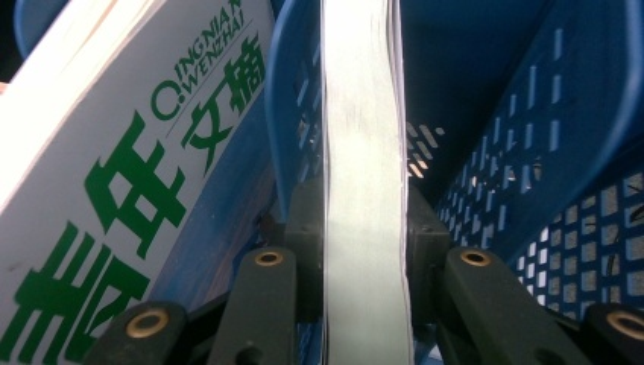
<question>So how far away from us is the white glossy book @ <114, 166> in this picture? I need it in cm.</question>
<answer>~11.2 cm</answer>
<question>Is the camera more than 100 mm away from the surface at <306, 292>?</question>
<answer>No</answer>
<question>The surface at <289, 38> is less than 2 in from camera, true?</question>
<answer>No</answer>
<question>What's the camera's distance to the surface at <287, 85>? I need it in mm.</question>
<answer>~84 mm</answer>
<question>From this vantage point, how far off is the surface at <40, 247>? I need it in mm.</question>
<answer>~94 mm</answer>
